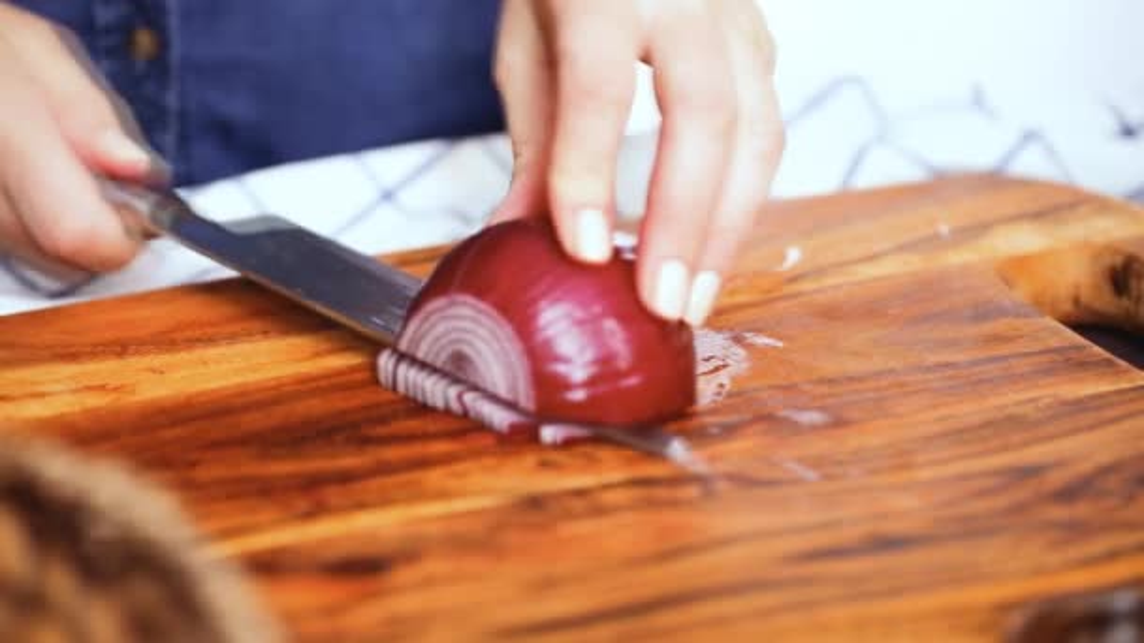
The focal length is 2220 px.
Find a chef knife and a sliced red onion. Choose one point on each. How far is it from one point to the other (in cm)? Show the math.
Chef knife: pixel (320, 281), depth ≈ 61.5 cm
Sliced red onion: pixel (540, 339), depth ≈ 54.4 cm
Gap across the image ≈ 6.4 cm
Depth gap = 61.5 - 54.4 = 7.1 cm
Straight-line distance = √(gap across the image² + depth gap²) = √(6.4² + 7.1²) = 9.6 cm
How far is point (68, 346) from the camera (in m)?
0.608
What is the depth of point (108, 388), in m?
0.581
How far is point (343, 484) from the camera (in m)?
0.521
